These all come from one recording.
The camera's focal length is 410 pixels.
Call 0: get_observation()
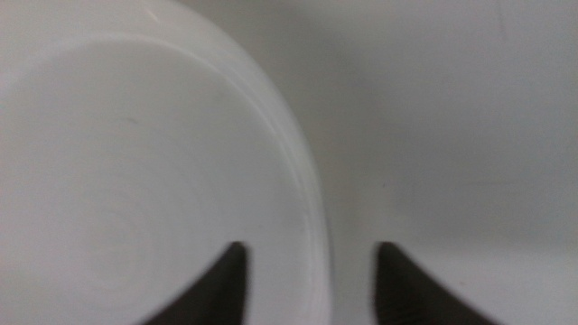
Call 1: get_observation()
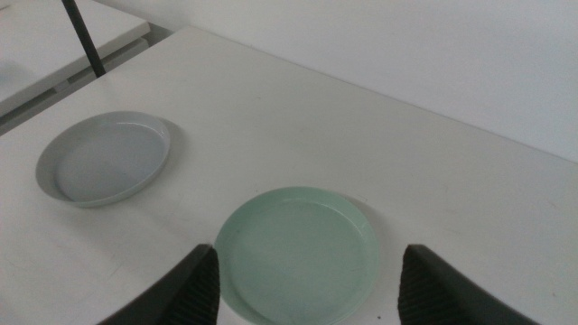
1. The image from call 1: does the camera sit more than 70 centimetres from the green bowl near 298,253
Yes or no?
No.
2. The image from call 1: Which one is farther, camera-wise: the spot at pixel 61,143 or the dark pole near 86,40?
Checking the spot at pixel 61,143 against the dark pole near 86,40, the farther from the camera turns out to be the dark pole near 86,40.
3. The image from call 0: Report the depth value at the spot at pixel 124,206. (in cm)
The camera sees the spot at pixel 124,206 at a depth of 16.1 centimetres.
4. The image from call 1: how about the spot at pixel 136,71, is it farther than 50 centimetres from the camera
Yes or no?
Yes.
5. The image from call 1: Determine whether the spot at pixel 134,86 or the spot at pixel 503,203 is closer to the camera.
Of the spot at pixel 134,86 and the spot at pixel 503,203, the one in front from the camera's view is the spot at pixel 503,203.
